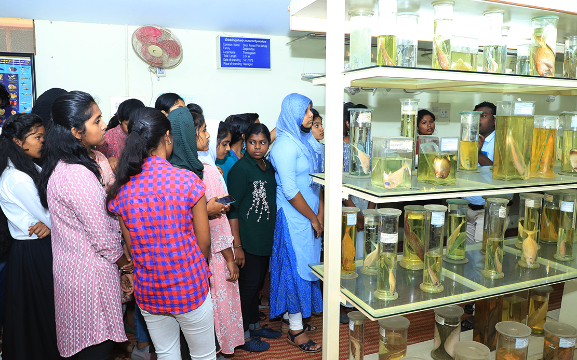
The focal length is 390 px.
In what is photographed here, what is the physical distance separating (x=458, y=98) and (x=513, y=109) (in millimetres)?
3307

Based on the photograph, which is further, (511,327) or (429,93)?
(429,93)

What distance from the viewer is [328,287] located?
1.48 m

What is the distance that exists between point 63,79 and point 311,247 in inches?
104

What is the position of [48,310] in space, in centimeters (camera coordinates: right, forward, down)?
(-118, 192, 65)

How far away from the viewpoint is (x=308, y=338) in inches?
97.7

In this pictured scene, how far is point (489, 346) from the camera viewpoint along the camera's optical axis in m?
1.98

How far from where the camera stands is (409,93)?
166 inches

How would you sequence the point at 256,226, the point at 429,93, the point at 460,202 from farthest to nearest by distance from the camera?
1. the point at 429,93
2. the point at 256,226
3. the point at 460,202

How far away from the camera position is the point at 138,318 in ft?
7.25

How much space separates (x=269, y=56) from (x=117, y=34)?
1402mm

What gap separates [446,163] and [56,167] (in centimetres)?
153

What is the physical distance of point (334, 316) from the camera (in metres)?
1.50

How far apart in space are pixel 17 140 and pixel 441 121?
162 inches

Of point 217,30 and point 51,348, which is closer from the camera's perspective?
point 51,348

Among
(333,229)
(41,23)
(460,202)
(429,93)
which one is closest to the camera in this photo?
(333,229)

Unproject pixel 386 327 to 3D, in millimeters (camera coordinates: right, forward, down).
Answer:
(432, 1710, 650)

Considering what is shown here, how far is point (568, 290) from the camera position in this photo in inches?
89.0

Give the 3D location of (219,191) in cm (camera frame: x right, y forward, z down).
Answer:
(-38, 213, 6)

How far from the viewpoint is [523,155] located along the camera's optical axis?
1612 millimetres

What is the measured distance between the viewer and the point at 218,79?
3795 millimetres

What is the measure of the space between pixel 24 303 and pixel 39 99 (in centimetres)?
121

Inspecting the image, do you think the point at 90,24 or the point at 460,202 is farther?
the point at 90,24
